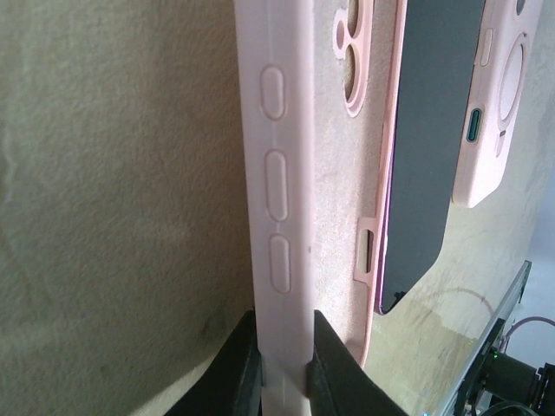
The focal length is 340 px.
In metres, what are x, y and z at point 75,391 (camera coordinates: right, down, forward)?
(-0.041, 0.037, 0.068)

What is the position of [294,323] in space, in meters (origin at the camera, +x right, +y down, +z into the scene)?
(0.003, 0.022, 0.066)

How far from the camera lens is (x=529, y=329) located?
0.756 m

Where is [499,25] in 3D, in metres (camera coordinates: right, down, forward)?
(0.113, -0.093, 0.170)

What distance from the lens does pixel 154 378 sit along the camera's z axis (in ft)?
0.266

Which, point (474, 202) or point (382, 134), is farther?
point (474, 202)

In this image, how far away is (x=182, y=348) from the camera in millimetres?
85

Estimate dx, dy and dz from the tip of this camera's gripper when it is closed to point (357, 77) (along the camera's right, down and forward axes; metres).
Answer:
(0.023, -0.075, 0.009)

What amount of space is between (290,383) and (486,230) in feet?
1.023

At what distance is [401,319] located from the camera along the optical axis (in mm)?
203

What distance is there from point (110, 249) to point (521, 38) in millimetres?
238

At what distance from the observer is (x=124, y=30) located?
58 millimetres

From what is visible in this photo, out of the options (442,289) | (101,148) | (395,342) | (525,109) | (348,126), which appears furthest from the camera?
(525,109)

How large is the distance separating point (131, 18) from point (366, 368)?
0.186m

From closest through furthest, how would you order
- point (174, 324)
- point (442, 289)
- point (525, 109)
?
point (174, 324), point (442, 289), point (525, 109)

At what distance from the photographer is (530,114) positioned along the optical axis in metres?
0.332

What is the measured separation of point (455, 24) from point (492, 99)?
0.205ft

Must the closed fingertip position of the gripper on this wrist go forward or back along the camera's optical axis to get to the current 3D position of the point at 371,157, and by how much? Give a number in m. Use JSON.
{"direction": "forward", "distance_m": 0.025}

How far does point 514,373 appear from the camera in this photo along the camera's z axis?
481mm

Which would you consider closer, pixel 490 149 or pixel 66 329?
pixel 66 329

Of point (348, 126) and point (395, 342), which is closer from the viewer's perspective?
point (348, 126)

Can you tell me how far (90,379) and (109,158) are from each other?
0.151 ft

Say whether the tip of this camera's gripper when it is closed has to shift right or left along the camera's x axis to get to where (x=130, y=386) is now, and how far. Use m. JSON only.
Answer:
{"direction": "left", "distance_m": 0.035}

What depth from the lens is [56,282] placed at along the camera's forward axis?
6.0 cm

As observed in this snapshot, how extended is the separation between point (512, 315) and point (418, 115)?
2.431 feet

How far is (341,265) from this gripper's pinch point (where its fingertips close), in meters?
0.041

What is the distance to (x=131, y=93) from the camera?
61 millimetres
